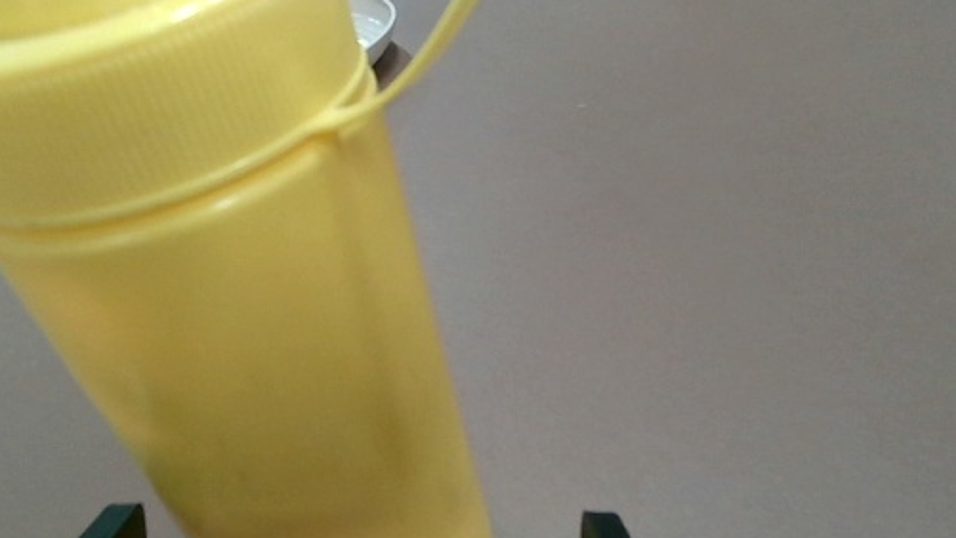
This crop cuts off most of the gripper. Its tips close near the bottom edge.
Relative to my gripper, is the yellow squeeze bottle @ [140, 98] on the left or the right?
left
